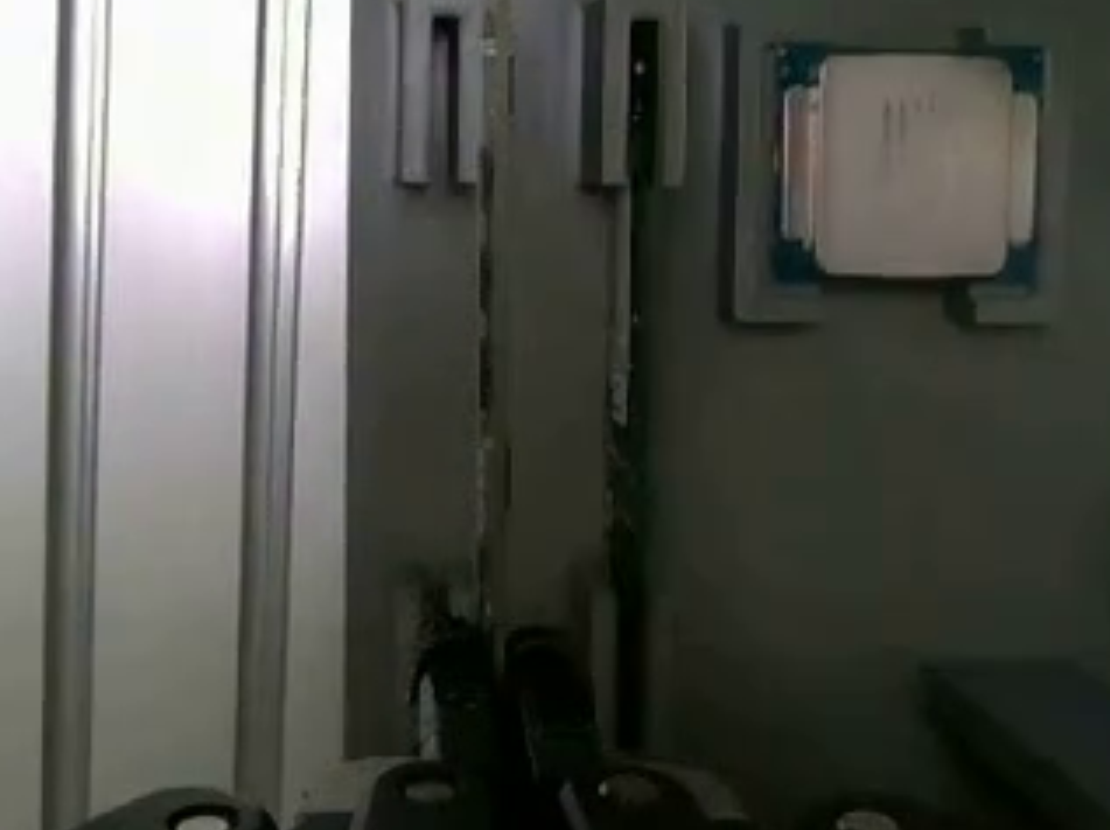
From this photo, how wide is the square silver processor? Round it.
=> 5 cm
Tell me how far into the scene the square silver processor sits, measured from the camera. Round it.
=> 26 cm
